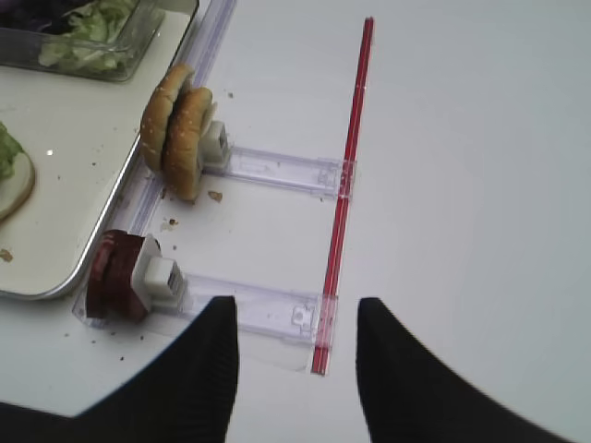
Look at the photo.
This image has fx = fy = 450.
Input: What's the distance from my viewpoint to point (62, 142)? Tell me briefly.
Output: 16.3 in, roughly.
Input: Depth to point (335, 319), please. Tell me briefly.
Output: Close to 13.4 in.
Input: Is point (284, 170) or point (245, 49) the nearer one? Tell me briefly.
Output: Going with point (284, 170).
